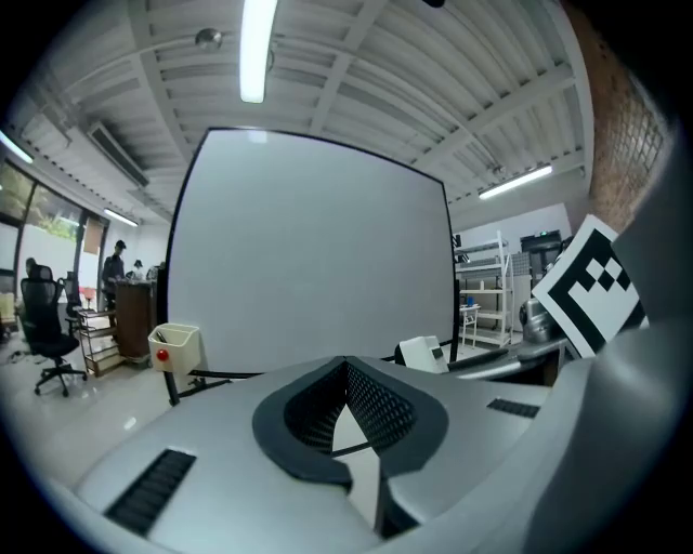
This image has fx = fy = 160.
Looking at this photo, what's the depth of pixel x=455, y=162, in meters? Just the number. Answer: 1.927
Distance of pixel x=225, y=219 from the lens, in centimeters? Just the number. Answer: 42.7
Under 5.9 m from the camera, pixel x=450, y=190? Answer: yes
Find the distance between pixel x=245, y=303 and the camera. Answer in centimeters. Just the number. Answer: 43.4
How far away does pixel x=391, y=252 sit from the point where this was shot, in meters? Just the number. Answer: 0.627
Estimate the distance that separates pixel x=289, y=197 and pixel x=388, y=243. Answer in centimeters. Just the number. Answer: 40.0
